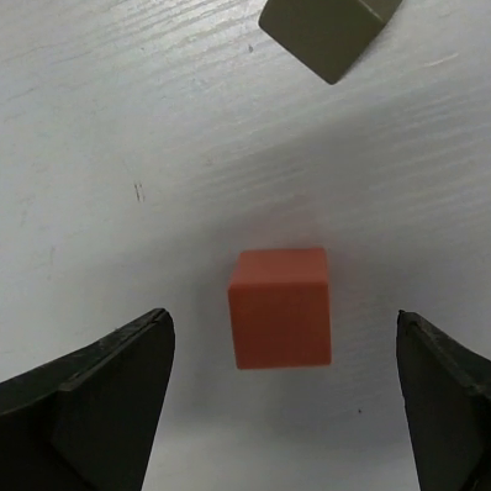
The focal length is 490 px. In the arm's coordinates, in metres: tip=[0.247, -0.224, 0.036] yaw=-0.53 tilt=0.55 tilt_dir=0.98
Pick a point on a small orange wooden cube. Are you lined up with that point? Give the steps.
Small orange wooden cube: pixel (278, 292)
Where the gripper would land: (283, 321)
Error right in the image ≈ -0.002 m
Error up in the image ≈ 0.012 m
Image right, in the arm's axes = (cos(yaw), sin(yaw)) = (cos(-0.53), sin(-0.53)) = (0.863, -0.506)
Image up, in the arm's axes = (-sin(yaw), cos(yaw)) = (0.506, 0.863)
Move = error right × image right + error up × image up = -0.002 × (0.863, -0.506) + 0.012 × (0.506, 0.863) = (0.004, 0.011) m
New position = tip + move = (0.247, -0.224) + (0.004, 0.011) = (0.251, -0.213) m
Length of the move = √(0.004² + 0.011²) = 0.012 m
Lined up (within 0.02 m)? 0.012 < 0.02, so yes
